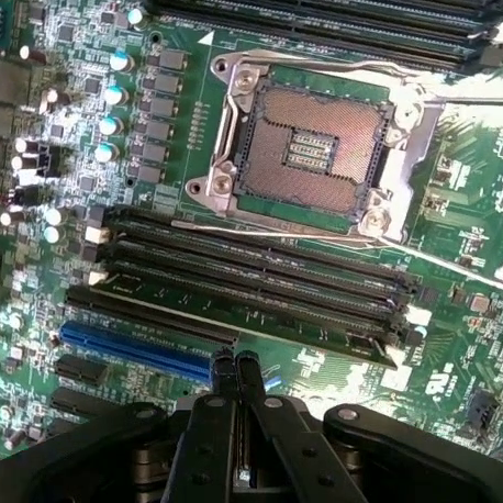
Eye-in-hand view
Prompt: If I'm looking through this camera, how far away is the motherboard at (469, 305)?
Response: Roughly 19.5 centimeters.

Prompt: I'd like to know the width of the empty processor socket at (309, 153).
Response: Roughly 5.6 centimeters.

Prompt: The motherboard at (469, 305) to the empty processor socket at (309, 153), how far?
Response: Roughly 10.1 centimeters.

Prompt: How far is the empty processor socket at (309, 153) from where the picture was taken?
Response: Roughly 19.3 centimeters.

